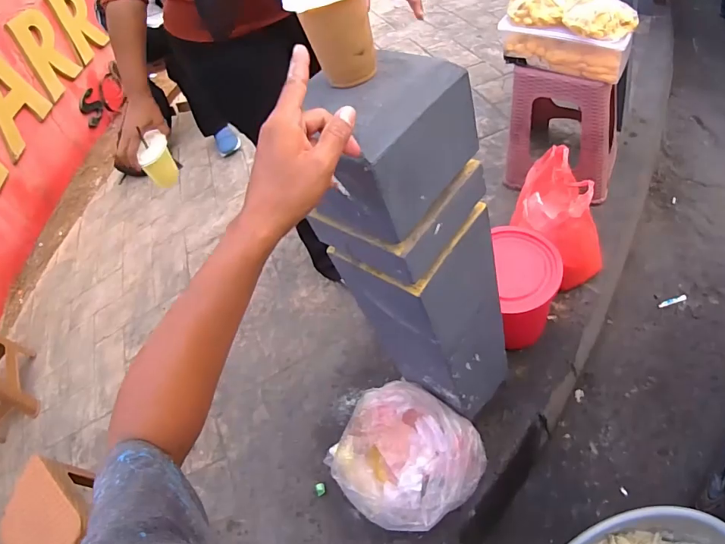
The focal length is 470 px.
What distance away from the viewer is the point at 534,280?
1018 mm

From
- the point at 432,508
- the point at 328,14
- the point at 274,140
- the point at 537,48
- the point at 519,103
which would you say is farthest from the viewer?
the point at 519,103

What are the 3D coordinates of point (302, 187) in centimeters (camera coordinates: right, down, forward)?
(-4.5, -6.1, 33.5)

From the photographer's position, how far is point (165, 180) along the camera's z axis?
37.23 inches

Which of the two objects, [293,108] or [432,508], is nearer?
[293,108]

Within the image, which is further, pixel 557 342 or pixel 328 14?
pixel 557 342

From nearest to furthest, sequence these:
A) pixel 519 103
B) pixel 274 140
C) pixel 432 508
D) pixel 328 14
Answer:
pixel 274 140, pixel 328 14, pixel 432 508, pixel 519 103

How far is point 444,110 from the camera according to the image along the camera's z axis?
18.86 inches

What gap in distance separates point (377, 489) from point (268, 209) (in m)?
0.88

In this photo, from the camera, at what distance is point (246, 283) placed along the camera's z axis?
0.35 metres

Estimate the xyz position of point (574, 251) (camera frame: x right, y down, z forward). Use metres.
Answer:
(0.519, -0.054, 1.066)

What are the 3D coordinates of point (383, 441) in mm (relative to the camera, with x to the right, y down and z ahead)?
(39, 383, 1010)

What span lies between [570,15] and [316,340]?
117.4 cm

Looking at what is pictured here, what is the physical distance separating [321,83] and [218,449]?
1.19 m

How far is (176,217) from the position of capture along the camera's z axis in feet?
6.48

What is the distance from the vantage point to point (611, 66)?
3.366 feet

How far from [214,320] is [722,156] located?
7.492 ft

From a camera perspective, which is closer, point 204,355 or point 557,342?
point 204,355

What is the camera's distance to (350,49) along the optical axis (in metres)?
0.44

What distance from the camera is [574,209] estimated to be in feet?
3.24

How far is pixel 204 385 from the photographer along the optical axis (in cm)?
36.0

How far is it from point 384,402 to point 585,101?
37.96 inches

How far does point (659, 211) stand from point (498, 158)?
0.71m
